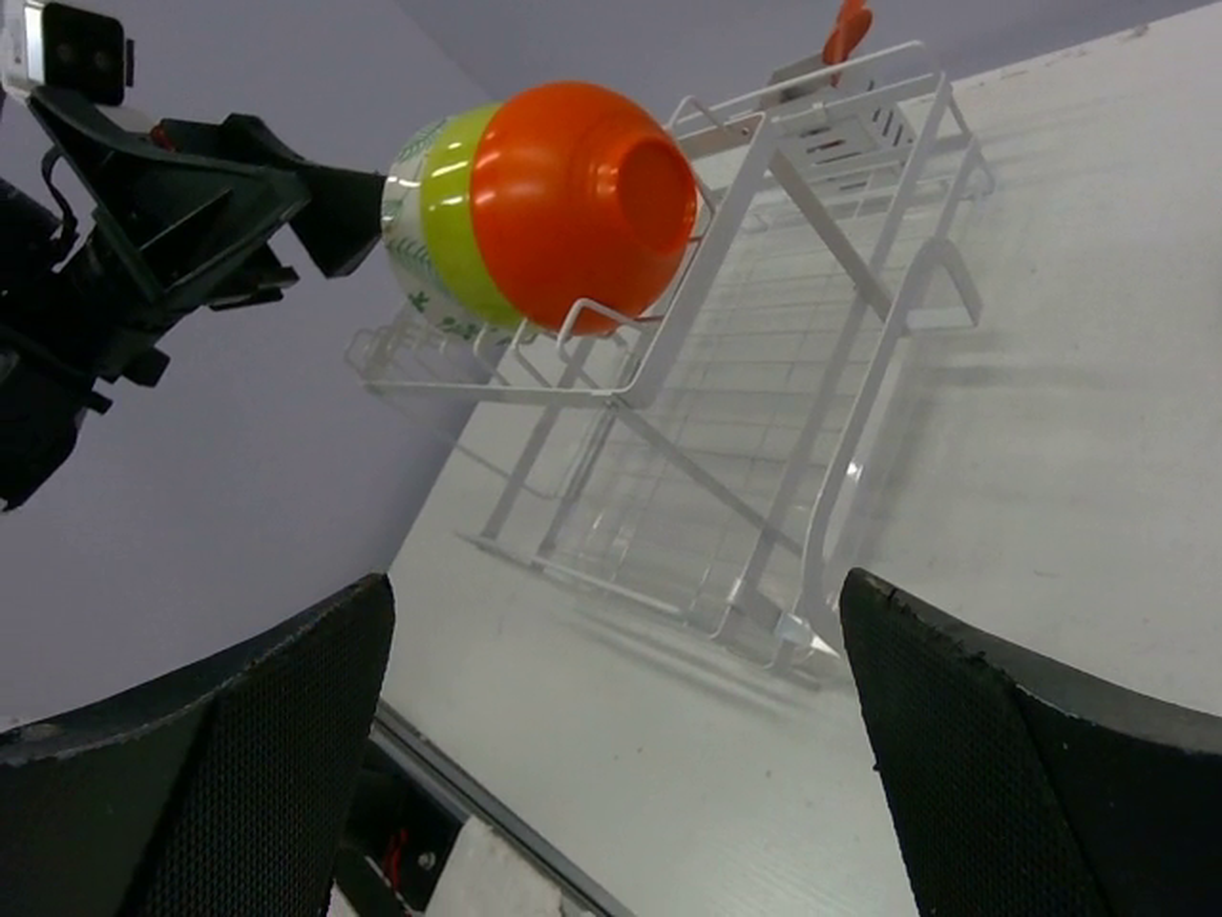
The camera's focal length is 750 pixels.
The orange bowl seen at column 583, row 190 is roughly 9 centimeters across.
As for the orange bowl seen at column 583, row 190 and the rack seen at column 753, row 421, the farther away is the rack.
